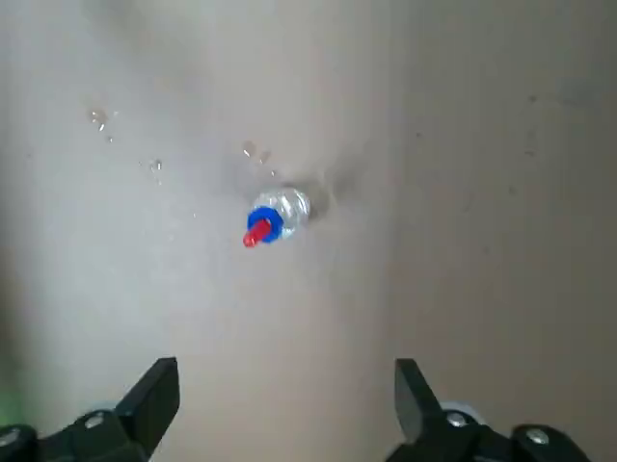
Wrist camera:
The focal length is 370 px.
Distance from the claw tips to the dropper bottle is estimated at 218 millimeters.
